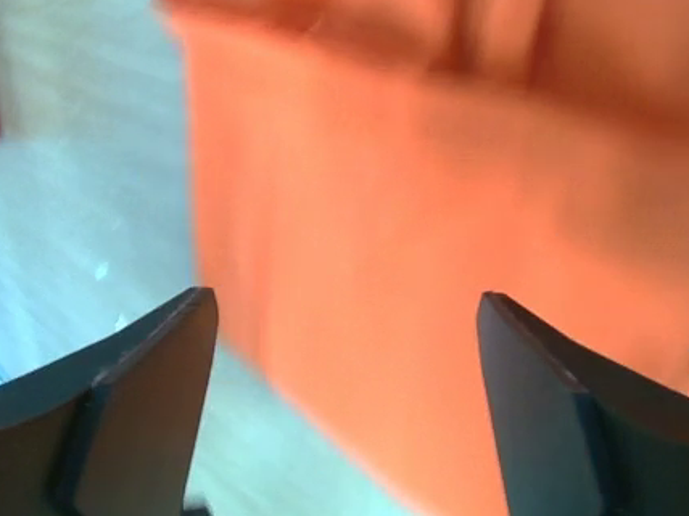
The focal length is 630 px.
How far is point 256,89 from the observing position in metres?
0.236

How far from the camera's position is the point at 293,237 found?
0.261 m

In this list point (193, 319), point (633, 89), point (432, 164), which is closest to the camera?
point (193, 319)

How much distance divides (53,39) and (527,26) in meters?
0.282

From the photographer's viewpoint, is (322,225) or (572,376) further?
(322,225)

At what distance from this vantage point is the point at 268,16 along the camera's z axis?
0.712 ft

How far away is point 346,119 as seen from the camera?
8.17 inches

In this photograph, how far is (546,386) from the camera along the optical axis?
9.5cm

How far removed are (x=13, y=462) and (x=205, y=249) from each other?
0.254m

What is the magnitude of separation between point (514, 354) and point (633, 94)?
0.267 ft

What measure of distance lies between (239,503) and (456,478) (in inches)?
8.46

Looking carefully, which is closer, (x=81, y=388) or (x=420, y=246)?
(x=81, y=388)

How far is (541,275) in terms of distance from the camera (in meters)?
0.190

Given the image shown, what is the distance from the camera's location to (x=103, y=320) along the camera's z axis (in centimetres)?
45.3

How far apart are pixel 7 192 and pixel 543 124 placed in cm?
44.8

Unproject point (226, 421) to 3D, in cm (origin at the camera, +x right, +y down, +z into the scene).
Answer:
(-7.0, 9.8, 38.3)

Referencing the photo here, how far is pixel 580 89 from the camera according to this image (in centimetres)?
16.1

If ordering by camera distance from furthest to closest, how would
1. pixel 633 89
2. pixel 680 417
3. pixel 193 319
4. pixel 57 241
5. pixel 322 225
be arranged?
pixel 57 241 > pixel 322 225 > pixel 633 89 > pixel 193 319 > pixel 680 417

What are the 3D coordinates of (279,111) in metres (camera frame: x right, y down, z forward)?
(-0.024, -0.054, 0.232)

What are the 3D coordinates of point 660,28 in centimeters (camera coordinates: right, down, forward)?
(7.4, -5.4, 14.2)

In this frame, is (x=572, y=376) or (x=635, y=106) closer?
(x=572, y=376)

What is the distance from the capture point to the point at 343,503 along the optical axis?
328 mm
